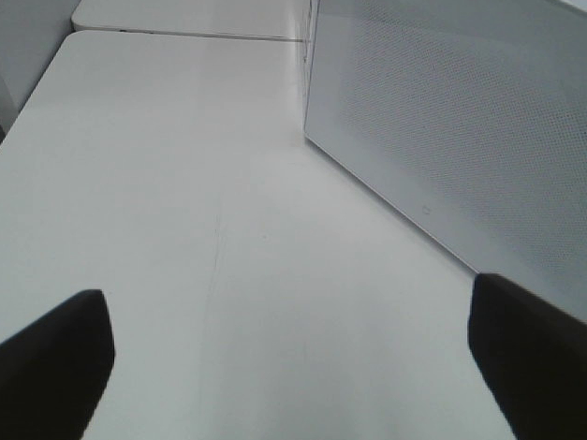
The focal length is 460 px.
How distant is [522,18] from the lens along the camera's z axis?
0.28m

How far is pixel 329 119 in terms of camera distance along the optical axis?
19.13 inches

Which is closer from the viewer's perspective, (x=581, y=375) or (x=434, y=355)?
(x=581, y=375)

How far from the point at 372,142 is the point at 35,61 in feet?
1.45

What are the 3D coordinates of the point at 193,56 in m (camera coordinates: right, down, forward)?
(-0.140, -0.229, 0.642)

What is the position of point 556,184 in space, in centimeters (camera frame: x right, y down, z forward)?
(17.9, -2.4, 31.7)

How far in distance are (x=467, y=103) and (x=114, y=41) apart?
52.7cm

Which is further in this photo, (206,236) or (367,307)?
(206,236)

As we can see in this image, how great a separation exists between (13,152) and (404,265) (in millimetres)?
427

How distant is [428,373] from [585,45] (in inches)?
9.81

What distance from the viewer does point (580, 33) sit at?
258 millimetres

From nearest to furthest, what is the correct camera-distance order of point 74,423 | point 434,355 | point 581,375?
1. point 581,375
2. point 74,423
3. point 434,355

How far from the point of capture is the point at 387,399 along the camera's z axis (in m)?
0.35

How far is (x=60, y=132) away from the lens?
52.7 centimetres

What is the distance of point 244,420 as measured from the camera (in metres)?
0.34

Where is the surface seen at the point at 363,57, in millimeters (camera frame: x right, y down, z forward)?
(62, -143, 403)

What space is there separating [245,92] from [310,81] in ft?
0.47

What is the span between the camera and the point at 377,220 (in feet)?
1.52

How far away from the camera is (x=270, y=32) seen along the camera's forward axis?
2.283 feet

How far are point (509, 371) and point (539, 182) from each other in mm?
261

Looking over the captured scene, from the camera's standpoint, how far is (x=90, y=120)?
0.54 m

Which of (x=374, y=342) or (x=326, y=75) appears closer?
(x=374, y=342)

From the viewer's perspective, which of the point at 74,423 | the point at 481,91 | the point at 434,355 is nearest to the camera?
the point at 74,423
